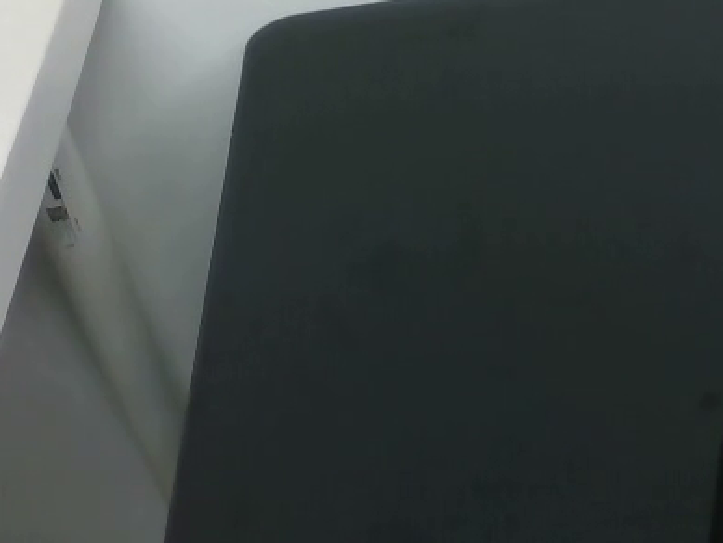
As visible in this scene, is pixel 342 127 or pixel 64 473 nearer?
pixel 342 127

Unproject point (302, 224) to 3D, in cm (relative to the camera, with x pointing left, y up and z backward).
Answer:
(2.8, 2.3, -53.6)

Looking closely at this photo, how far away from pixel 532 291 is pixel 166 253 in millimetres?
363

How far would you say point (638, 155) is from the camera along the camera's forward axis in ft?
1.767

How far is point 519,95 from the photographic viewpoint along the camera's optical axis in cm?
59.2

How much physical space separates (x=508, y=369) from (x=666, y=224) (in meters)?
0.109

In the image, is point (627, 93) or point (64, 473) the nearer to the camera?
point (627, 93)

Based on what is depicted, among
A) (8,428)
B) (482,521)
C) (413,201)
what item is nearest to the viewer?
(482,521)

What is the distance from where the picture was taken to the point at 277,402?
451mm

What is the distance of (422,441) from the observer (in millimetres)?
424

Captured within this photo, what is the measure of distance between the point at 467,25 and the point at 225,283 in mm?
241

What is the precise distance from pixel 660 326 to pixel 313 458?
0.483ft

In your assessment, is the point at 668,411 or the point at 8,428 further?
the point at 8,428

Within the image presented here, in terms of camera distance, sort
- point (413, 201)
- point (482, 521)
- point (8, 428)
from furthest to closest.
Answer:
point (8, 428) > point (413, 201) > point (482, 521)

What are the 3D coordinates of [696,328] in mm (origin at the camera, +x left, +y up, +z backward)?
(-132, -22, -447)

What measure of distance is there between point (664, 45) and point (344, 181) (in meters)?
0.196

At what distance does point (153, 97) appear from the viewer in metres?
0.687

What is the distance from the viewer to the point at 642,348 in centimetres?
44.3

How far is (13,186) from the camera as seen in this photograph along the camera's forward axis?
499mm

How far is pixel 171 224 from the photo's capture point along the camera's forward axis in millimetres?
758

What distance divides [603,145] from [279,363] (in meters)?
0.198

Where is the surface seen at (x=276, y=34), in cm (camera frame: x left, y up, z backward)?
(5.1, 14.3, -67.3)

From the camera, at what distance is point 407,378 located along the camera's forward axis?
45.0cm
